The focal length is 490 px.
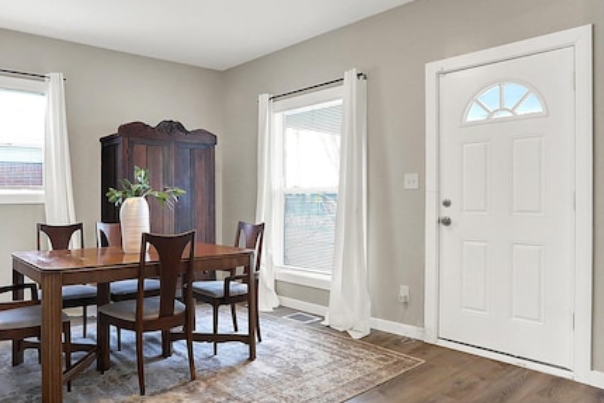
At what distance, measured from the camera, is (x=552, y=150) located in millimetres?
3157

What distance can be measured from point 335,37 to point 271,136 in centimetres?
117

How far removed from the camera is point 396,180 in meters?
3.99

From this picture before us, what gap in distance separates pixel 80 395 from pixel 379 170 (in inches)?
107

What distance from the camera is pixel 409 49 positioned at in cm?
386

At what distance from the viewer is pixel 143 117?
5030 mm

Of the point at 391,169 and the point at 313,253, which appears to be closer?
the point at 391,169

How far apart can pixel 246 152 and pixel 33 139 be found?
2176mm

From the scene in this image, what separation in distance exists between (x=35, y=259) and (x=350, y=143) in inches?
99.8

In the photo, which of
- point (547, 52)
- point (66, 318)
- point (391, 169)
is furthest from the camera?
point (391, 169)

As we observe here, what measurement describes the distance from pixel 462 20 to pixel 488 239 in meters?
1.57

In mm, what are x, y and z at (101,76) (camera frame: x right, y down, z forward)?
(-2019, -1261, 4715)

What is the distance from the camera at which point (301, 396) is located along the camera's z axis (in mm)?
2711

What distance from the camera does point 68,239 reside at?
12.2 ft

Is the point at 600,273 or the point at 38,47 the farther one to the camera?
the point at 38,47

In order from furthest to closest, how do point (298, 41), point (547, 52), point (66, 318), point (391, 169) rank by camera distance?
point (298, 41), point (391, 169), point (547, 52), point (66, 318)

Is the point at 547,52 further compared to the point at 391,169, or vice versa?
the point at 391,169

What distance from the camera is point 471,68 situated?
352cm

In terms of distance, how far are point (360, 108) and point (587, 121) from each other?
5.47 feet

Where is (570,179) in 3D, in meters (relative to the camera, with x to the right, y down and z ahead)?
(1.62, -0.14, 3.09)

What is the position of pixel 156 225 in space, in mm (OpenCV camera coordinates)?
(-1407, 229, 4591)

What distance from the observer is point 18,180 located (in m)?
4.21

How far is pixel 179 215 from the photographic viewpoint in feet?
15.7
